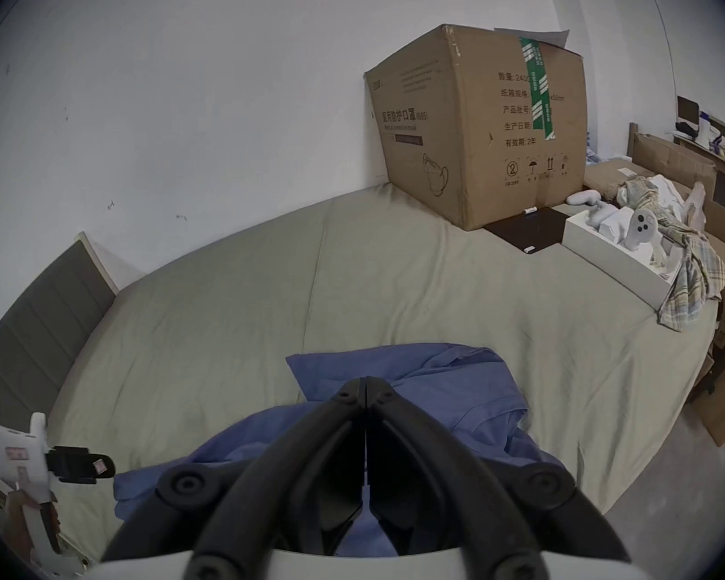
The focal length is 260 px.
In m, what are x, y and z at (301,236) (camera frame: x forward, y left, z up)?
(0.772, 0.190, 0.165)

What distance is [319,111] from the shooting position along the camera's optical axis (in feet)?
2.750

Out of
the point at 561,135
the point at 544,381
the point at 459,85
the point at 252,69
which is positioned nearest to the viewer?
the point at 544,381

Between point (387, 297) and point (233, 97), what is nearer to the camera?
point (387, 297)

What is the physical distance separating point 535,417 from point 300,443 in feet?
0.995

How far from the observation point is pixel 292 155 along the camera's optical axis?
2.995 feet

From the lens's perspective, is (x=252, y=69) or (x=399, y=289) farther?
(x=252, y=69)

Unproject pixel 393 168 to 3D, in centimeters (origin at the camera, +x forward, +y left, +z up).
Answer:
(95.1, -12.8, 49.3)

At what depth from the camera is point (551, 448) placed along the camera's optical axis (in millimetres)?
200

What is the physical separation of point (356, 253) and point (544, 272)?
425 millimetres

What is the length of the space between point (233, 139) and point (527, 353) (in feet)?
3.682

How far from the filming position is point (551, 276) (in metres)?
0.400

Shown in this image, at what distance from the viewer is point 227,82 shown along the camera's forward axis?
66.2cm

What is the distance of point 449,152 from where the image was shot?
1.765 feet

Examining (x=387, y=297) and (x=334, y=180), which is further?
(x=334, y=180)

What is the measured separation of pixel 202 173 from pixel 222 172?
87mm

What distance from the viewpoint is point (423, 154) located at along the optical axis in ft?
2.177

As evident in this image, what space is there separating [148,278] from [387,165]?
3.961 feet

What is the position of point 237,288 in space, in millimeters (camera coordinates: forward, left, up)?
(616, 326, 1)

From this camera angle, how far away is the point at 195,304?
605 millimetres

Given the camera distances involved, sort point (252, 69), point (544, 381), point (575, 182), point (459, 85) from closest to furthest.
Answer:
point (544, 381) → point (459, 85) → point (575, 182) → point (252, 69)

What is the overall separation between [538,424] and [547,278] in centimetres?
28.9

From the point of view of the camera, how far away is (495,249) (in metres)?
0.507
